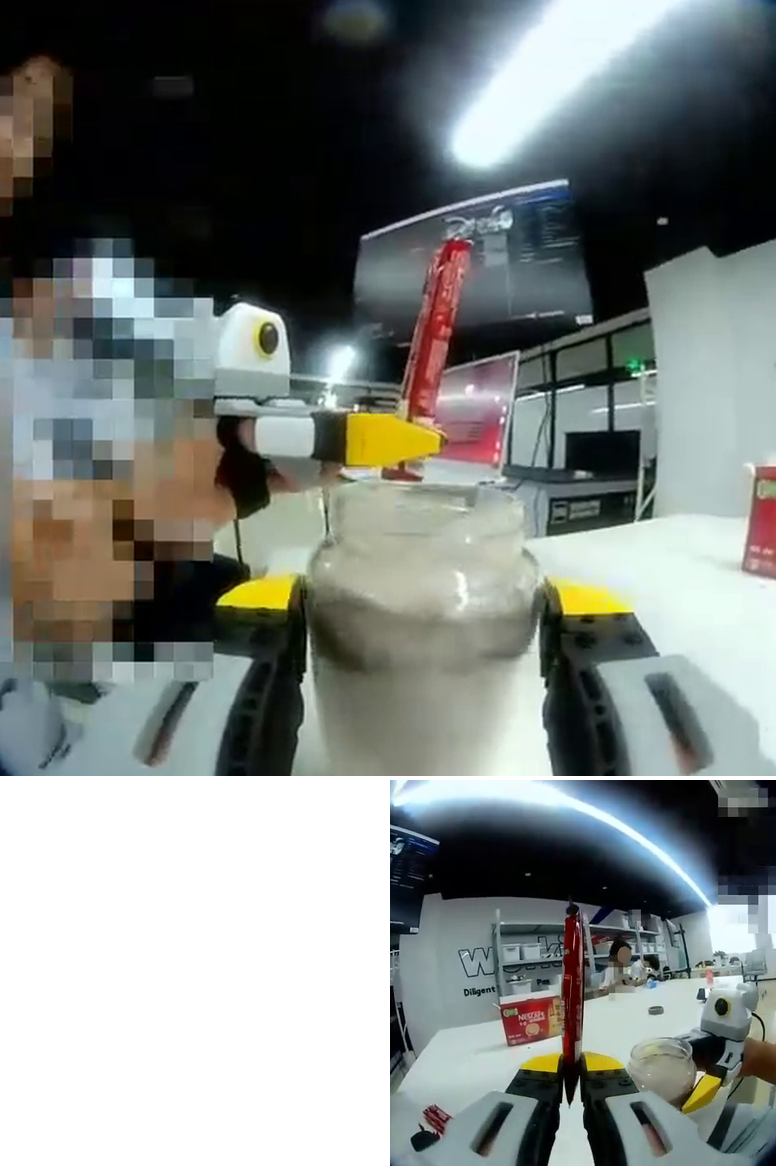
Please compute the straight-line distance between the red pouch at pixel (x=436, y=329) and the jar at pixel (x=418, y=628). Roughly is fine.
=> Around 15 cm
How far is the red pouch at pixel (x=436, y=329) from where the picture was taken? Roughly is fine.
=> Around 19 cm
Of the jar at pixel (x=418, y=628) and the spot at (x=566, y=397), which has the smaller depth?
=> The jar at pixel (x=418, y=628)
Report the depth value at the spot at (x=492, y=434). Roughly is fine.
=> Around 64 cm
What is the distance between the camera and the spot at (x=526, y=450)? Roughly is fine.
=> Around 468 cm
What depth does the camera see the spot at (x=672, y=429) at? Roughly is fine.
=> Around 198 cm
Determine whether the spot at (x=616, y=450) is positioned farther from the camera than the spot at (x=622, y=220).
=> Yep
